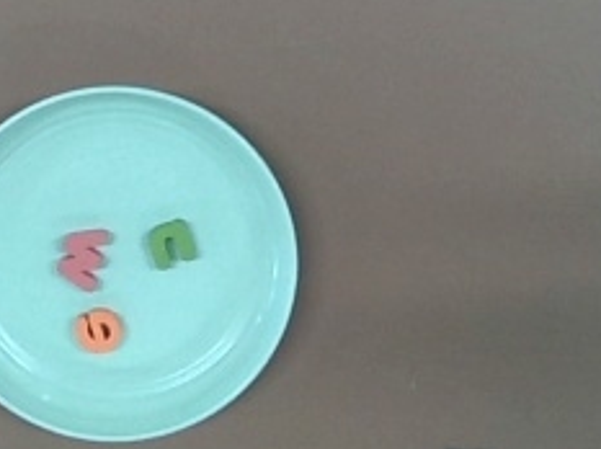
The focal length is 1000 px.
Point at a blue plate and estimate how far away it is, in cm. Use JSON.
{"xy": [140, 169], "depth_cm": 55.4}
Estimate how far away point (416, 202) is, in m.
0.568
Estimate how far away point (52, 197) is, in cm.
55.3
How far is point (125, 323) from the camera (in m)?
0.564
